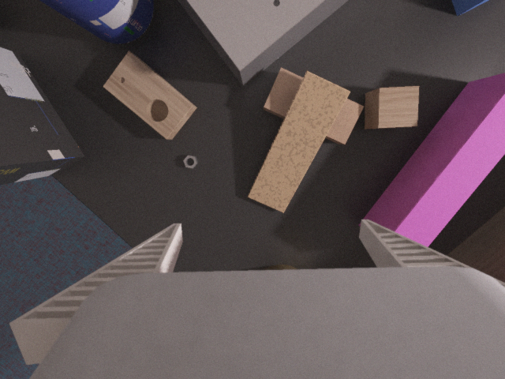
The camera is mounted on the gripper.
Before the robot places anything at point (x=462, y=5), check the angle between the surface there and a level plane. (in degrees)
90
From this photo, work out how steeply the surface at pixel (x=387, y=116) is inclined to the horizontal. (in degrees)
0
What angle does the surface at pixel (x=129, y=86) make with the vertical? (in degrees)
90
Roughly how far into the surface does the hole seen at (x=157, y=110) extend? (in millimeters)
15
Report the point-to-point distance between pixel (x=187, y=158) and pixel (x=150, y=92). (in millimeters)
73
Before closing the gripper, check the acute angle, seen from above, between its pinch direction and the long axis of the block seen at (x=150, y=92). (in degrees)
41
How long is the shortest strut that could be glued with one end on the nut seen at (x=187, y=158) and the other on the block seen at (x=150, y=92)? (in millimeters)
24
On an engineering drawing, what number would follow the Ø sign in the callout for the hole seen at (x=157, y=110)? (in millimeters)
22
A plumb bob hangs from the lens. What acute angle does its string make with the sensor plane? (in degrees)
80
